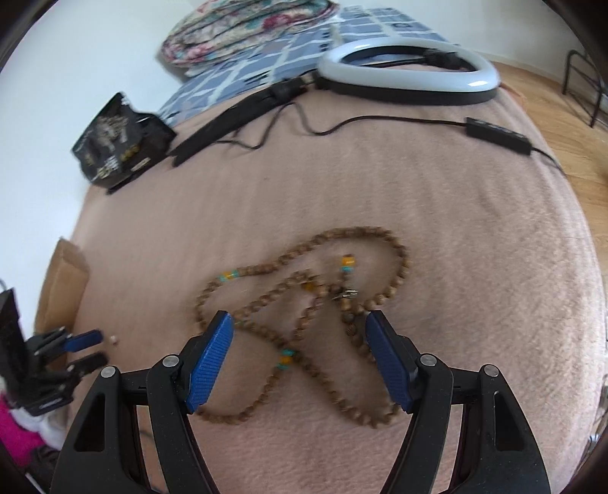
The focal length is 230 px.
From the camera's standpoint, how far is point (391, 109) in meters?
0.182

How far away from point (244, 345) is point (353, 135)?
18.5 centimetres

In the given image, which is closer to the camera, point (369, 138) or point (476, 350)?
point (476, 350)

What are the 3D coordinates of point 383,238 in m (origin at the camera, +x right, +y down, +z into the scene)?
(0.050, -0.009, 0.133)

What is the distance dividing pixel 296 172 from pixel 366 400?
0.170 metres

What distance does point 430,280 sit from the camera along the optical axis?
0.112 meters

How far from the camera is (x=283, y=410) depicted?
4.26 inches

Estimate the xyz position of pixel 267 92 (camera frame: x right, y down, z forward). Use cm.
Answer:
(-3.9, -20.1, 24.1)

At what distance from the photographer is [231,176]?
0.711 feet

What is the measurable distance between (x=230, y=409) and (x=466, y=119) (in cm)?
28.8

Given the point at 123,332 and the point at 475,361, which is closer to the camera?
the point at 475,361

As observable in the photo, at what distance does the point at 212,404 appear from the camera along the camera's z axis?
12.2cm

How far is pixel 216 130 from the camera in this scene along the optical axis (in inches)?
10.18

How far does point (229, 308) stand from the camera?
15.0cm

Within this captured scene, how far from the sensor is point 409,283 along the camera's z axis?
116mm

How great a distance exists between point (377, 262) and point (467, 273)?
55mm

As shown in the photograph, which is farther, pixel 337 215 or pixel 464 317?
pixel 337 215
